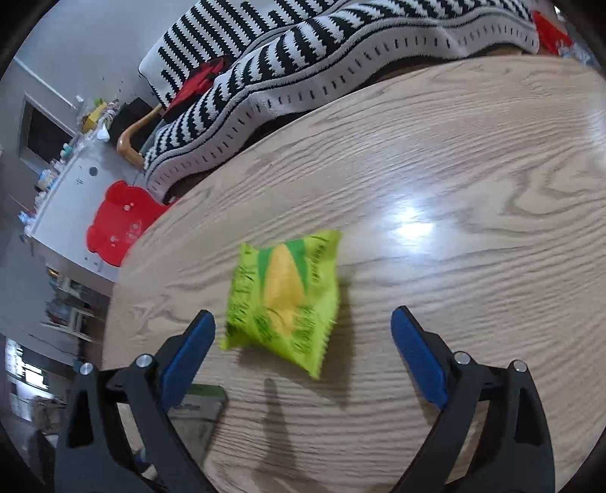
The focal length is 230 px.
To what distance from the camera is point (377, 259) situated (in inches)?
5.44

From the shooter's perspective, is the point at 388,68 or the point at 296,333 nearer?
the point at 296,333

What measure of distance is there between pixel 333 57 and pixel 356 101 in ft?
1.284

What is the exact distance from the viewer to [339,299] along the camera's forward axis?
14.0cm

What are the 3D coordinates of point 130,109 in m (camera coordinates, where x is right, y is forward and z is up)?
(-1.054, 0.914, 0.839)

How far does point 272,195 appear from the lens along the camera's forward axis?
0.721 ft

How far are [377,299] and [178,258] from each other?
25.7cm

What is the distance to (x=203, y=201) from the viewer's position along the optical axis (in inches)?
11.85

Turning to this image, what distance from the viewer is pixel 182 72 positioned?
2.632 ft

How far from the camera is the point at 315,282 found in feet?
0.379

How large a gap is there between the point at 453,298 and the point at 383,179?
0.322ft

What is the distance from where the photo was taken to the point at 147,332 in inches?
10.01

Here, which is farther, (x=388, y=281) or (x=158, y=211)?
(x=158, y=211)

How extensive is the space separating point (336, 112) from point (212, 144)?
566 mm

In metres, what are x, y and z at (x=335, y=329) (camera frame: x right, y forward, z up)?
(0.019, 0.133, -0.049)

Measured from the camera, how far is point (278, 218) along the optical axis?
20.0 centimetres

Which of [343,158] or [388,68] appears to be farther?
[388,68]
